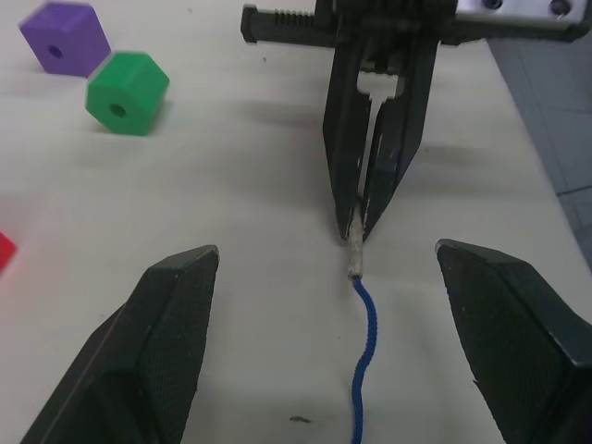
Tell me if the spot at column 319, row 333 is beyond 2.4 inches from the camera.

Yes

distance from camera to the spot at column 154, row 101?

About 7.1 inches

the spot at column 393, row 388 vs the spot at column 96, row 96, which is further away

The spot at column 96, row 96

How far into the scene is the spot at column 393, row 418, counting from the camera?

About 4.1 inches

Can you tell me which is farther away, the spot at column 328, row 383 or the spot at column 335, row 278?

The spot at column 335, row 278

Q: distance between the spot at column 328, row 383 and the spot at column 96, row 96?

About 6.4 inches

